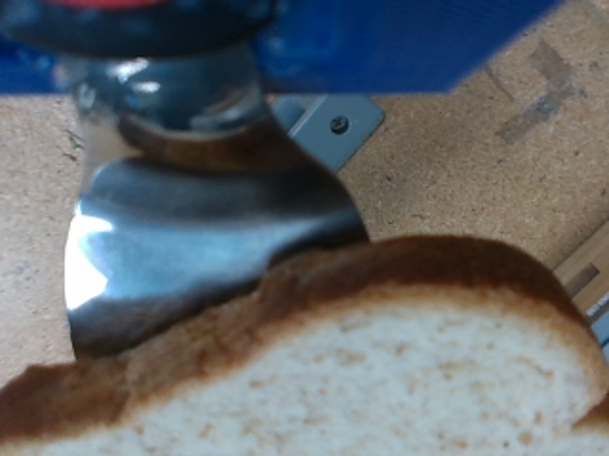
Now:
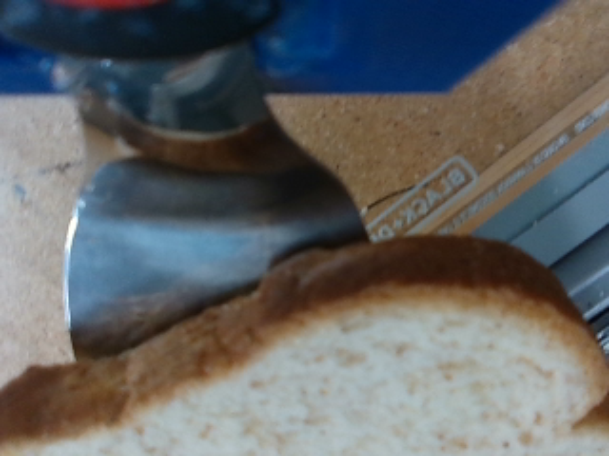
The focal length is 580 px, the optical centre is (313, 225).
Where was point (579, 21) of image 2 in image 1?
[575, 197]
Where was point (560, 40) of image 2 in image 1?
[563, 211]
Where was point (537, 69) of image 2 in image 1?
[548, 232]
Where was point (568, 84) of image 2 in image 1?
[572, 238]
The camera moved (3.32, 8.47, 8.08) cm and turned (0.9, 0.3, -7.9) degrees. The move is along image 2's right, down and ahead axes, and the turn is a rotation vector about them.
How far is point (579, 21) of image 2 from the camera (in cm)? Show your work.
Match in image 1: (575, 197)
Lens distortion: small
Without the rotation = (575, 197) rotated by (-0.9, -0.3, 7.9) degrees = (572, 242)
Shift in y = 242 - 21 = 221 px
Pixels from centre = 242 - 225 = 17 px
Depth = (focal length × move down - pixels from centre × move ahead) / shift = (580 × 8.47 - 17 × 8.08) / 221 = (4912.6 - 137.36) / 221 = 4775.24 / 221 = 21.6 cm
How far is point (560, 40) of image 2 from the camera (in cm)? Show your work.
Match in image 1: (563, 211)
Lens distortion: small
Without the rotation = (563, 211) rotated by (-0.9, -0.3, 7.9) degrees = (558, 254)
Shift in y = 254 - 40 = 214 px
Pixels from centre = 254 - 225 = 29 px
Depth = (focal length × move down - pixels from centre × move ahead) / shift = (580 × 8.47 - 29 × 8.08) / 214 = (4912.6 - 234.32) / 214 = 4678.28 / 214 = 21.9 cm
